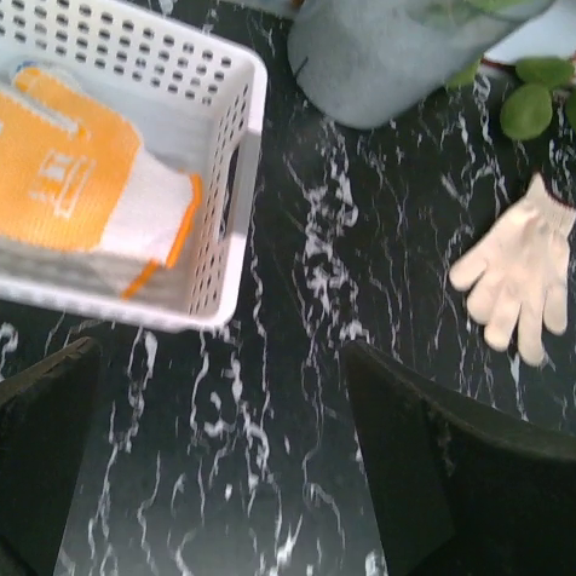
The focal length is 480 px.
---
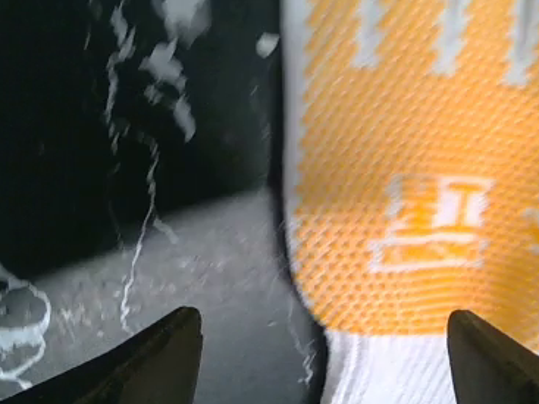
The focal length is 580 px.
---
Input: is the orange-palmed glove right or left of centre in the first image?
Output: left
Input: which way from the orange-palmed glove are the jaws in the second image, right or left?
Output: left
